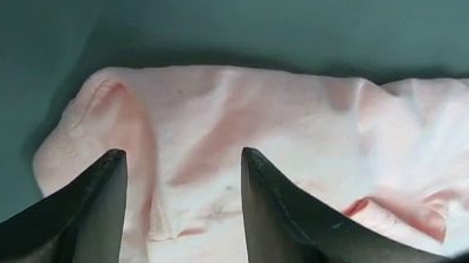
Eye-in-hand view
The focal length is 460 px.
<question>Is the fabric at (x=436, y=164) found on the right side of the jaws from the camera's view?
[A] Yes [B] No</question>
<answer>A</answer>
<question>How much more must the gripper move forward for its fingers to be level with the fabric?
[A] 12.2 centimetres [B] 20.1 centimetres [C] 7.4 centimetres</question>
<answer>C</answer>
